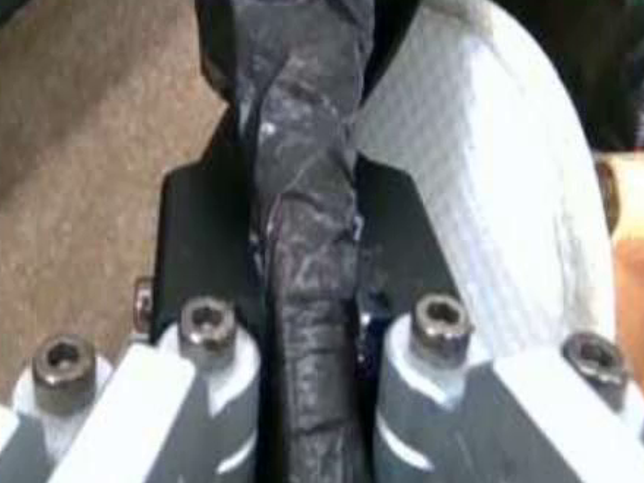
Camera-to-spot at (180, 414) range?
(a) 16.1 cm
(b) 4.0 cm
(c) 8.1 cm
(c) 8.1 cm
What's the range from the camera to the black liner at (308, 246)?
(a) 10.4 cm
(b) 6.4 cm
(a) 10.4 cm
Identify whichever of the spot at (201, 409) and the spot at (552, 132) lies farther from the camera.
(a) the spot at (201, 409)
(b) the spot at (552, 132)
(b) the spot at (552, 132)
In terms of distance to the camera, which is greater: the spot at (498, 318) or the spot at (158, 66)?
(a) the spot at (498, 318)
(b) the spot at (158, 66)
(b) the spot at (158, 66)
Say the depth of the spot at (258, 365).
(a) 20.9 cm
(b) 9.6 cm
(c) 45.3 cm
(b) 9.6 cm
